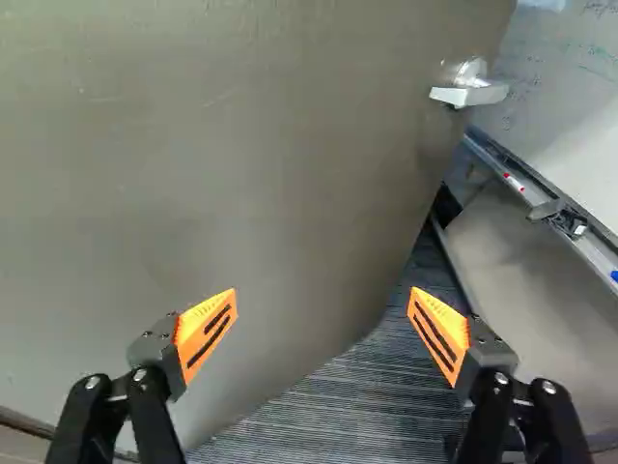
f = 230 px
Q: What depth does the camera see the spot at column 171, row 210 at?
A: 0.342 m.
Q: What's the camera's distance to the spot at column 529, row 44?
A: 0.868 m.
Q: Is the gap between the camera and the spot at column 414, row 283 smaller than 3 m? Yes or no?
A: Yes.
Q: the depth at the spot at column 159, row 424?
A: 0.085 m.
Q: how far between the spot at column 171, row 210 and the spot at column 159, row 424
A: 0.323 m.
